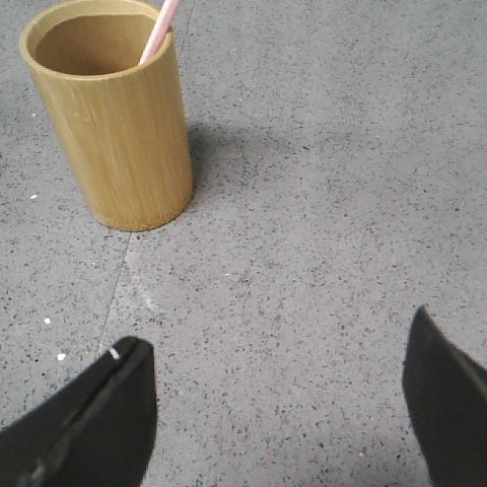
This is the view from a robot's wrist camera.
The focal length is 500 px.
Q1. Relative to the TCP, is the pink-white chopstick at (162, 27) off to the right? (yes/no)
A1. no

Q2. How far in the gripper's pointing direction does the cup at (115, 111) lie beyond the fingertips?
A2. 17.6 centimeters more.

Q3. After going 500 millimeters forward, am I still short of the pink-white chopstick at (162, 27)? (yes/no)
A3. no

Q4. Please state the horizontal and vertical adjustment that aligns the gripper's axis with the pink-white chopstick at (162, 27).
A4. Move 6.1 centimeters to the left and 7.9 centimeters up.

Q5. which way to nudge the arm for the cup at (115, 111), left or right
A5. Left!

